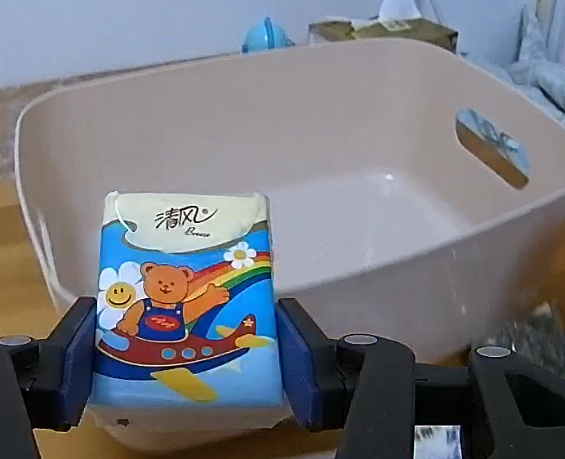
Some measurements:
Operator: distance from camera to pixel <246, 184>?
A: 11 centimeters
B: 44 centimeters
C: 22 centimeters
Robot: B
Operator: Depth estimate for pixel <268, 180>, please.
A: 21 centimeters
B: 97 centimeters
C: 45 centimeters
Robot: C
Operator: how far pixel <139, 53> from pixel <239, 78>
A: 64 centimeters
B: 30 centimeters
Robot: B
